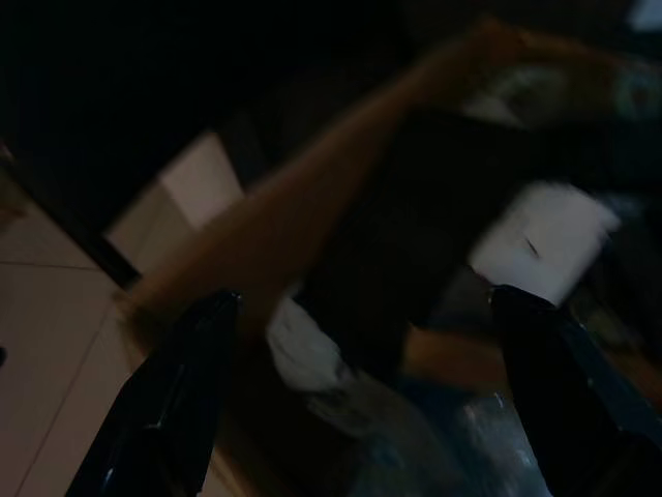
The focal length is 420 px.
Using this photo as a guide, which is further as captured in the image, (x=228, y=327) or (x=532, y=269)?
(x=532, y=269)

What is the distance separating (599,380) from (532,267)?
0.794ft

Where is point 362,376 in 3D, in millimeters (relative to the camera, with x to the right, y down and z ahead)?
(24, 102, 342)

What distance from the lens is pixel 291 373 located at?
0.366m

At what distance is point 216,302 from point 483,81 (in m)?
0.431

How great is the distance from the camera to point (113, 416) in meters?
0.068

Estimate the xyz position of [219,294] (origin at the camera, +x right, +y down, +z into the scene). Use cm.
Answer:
(-2.8, 1.1, 10.5)

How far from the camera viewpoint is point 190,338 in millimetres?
80

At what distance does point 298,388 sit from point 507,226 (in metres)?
0.215

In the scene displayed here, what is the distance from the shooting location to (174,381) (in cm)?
7.0

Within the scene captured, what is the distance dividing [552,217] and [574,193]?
25 mm

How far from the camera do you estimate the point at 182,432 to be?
0.233 feet

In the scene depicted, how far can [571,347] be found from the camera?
0.247 ft

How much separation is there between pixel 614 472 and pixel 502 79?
1.419 ft

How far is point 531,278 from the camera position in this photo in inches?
11.40

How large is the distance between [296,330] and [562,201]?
238mm

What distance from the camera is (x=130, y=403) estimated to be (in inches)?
2.71

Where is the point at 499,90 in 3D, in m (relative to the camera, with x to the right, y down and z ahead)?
(0.165, -0.158, 0.418)

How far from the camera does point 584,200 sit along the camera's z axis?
0.296 meters
